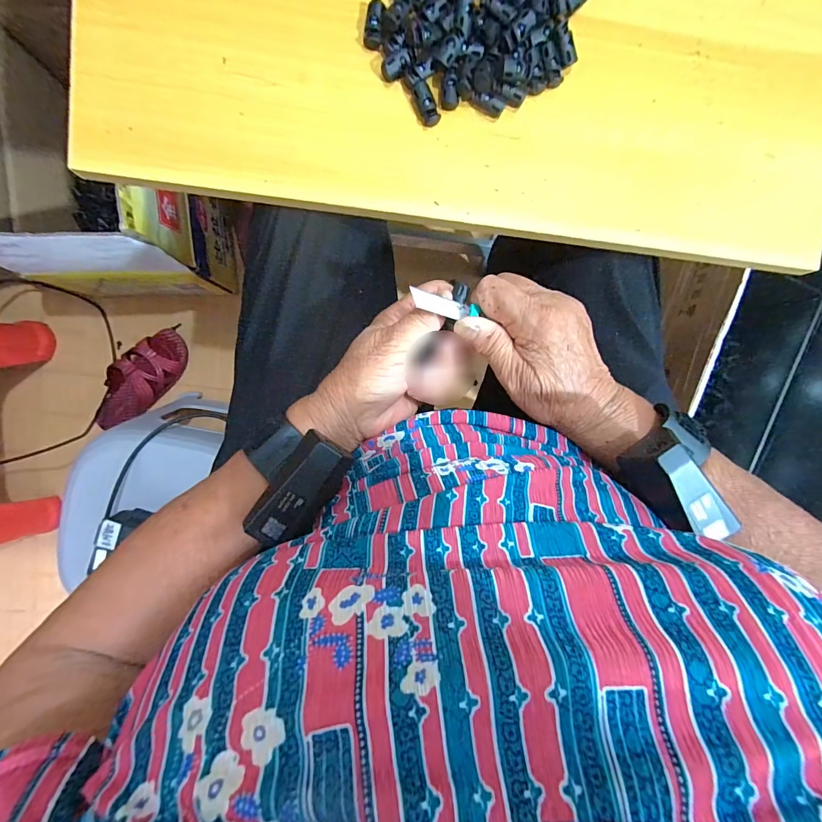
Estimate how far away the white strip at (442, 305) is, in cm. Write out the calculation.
Opposite edges: (410, 294), (468, 313)
Physical size: about 4.1 cm
Size in pixels = sqrt((468 - 410)^2 + (313 - 294)^2) = 61 px
Focal length: about 380 px
Depth = focal length * physical size / size in pixels = 380 * 4.1 / 61 = 25.5 cm
